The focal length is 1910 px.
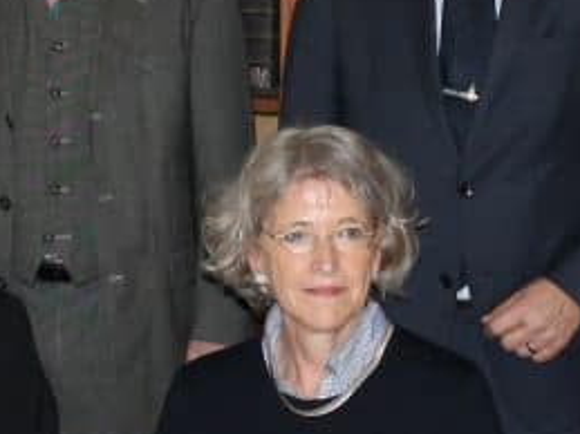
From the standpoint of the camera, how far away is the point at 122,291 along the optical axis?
10.7 feet

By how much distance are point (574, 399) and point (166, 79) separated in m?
0.87

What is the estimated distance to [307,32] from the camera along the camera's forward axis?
3.27m

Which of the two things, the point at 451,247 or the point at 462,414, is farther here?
the point at 451,247

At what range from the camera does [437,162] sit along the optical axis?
3.14 meters

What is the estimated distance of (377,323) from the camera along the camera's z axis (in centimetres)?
251

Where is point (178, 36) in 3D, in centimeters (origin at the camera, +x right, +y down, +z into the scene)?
(-19, -31, 327)

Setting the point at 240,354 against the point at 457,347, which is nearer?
the point at 240,354

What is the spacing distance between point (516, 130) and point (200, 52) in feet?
1.86

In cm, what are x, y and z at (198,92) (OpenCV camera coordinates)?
(-16, -21, 328)

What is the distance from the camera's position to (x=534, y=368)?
10.3ft

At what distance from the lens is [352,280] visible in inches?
99.3

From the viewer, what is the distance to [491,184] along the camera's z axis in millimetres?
3124

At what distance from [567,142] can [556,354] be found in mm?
348

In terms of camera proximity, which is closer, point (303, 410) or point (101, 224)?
point (303, 410)

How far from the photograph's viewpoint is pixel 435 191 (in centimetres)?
315

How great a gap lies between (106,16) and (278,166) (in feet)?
2.64

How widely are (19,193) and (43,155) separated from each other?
78 mm

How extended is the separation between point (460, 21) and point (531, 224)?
0.36 metres

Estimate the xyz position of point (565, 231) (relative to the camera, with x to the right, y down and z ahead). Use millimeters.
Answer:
(454, 24, 3147)

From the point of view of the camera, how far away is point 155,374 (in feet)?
10.9
